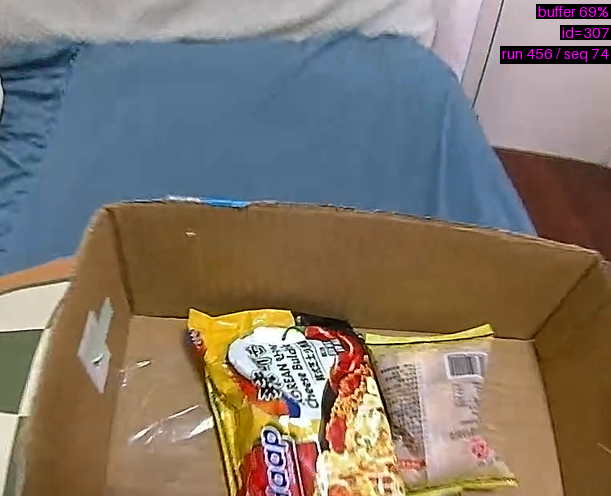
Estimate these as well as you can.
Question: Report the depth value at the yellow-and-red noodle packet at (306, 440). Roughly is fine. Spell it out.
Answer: twenty-five centimetres

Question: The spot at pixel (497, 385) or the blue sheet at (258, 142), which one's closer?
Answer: the spot at pixel (497, 385)

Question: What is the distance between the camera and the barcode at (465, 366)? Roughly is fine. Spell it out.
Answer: thirty centimetres

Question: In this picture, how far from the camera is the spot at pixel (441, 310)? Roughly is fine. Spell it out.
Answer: thirty-four centimetres

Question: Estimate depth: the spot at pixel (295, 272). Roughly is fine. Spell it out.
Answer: thirty-one centimetres

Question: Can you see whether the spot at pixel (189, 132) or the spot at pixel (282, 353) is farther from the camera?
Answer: the spot at pixel (189, 132)

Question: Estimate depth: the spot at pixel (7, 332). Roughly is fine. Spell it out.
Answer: thirty-two centimetres

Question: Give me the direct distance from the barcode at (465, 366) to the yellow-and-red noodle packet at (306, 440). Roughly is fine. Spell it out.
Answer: twelve centimetres

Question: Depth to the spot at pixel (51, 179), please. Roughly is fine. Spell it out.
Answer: ninety-five centimetres

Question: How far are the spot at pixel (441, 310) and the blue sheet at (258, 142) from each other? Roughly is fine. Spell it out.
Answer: seventy-seven centimetres

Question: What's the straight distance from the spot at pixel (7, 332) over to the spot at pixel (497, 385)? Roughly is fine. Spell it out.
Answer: thirty-seven centimetres

